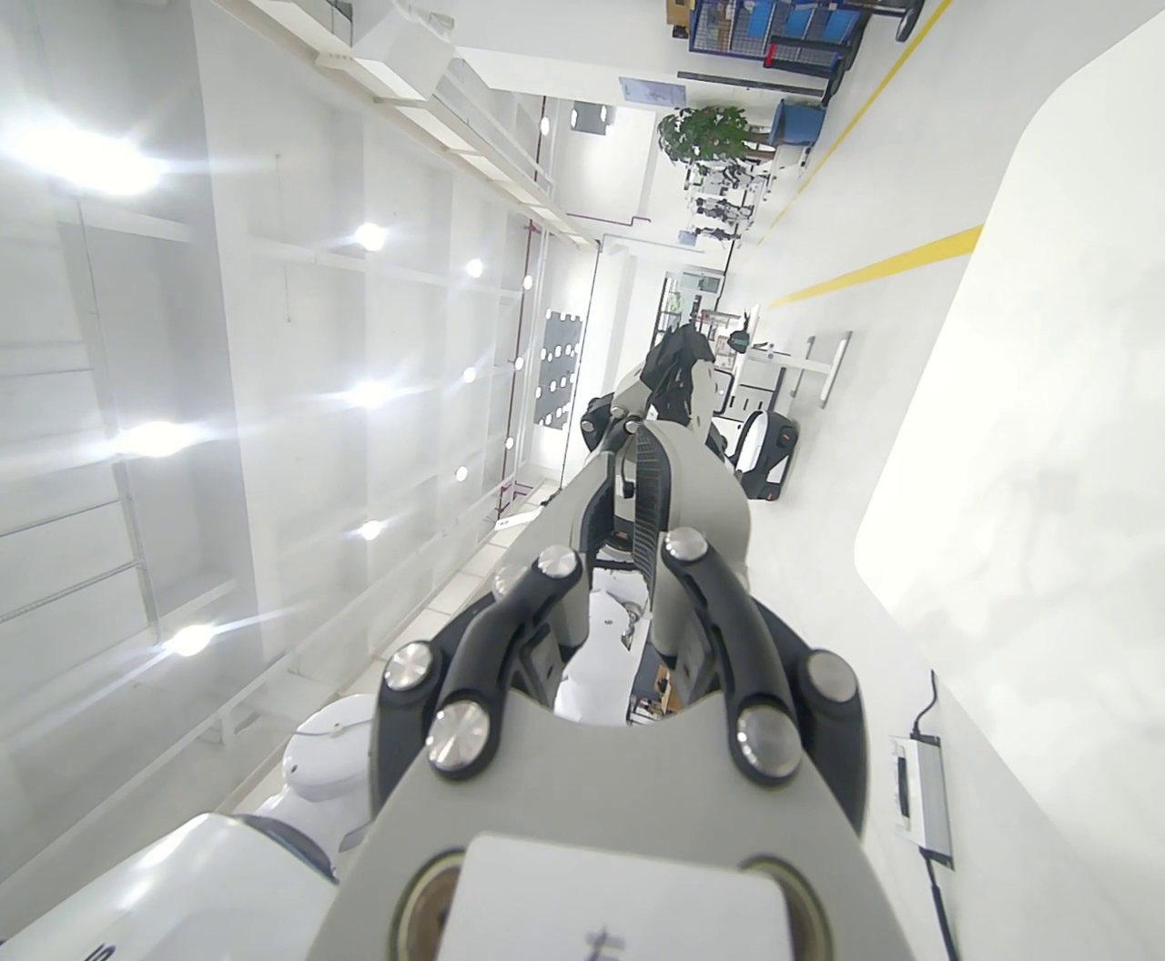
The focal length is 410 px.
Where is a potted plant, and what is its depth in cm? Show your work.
Pixel: (693, 131)
Endpoints: (658, 139), (751, 128)
Apparent size = √((751 - 658)² + (139 - 128)²) = 94 px
Physical size ≈ 107.9 cm
Depth = focal length · physical size / apparent size = 410 · 107.9 / 94 = 470.6 cm
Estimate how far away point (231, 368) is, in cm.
418.8
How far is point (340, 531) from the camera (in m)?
5.694
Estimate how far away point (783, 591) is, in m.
2.632
